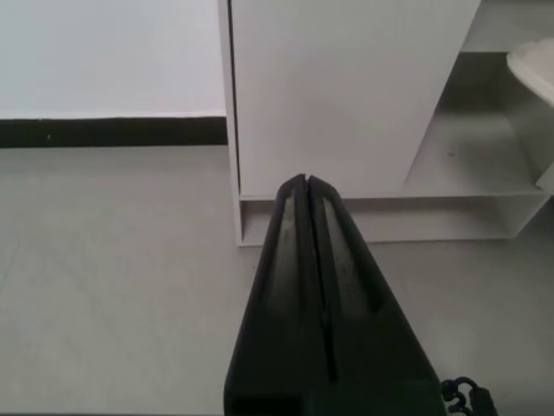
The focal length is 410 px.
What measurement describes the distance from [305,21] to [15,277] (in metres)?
0.661

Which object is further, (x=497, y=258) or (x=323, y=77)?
(x=497, y=258)

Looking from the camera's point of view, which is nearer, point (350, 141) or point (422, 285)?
point (350, 141)

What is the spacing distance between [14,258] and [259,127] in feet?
1.768

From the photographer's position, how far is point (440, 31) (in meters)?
0.463

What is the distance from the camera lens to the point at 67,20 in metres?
0.697

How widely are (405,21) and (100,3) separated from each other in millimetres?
521

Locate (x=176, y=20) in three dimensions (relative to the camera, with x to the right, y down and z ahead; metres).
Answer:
(-0.181, -0.333, 0.712)

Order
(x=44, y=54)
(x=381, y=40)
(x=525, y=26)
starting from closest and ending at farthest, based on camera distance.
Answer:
(x=381, y=40)
(x=525, y=26)
(x=44, y=54)

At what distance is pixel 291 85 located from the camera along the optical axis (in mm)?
501

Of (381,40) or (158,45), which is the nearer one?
(381,40)

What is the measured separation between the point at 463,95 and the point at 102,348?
2.735ft

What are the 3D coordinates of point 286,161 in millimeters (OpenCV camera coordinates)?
(13, -70, 601)

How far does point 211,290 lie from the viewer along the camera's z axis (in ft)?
2.375

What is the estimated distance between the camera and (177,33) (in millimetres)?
727

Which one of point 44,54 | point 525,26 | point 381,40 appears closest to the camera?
point 381,40

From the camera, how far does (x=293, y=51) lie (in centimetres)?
46.7

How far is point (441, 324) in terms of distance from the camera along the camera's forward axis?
728 mm

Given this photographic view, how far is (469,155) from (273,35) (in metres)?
0.481

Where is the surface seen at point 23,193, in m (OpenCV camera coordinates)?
(-0.522, -0.029, 0.816)

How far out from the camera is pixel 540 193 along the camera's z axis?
71.3 centimetres

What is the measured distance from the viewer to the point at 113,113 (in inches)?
33.26

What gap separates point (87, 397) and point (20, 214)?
1.302ft
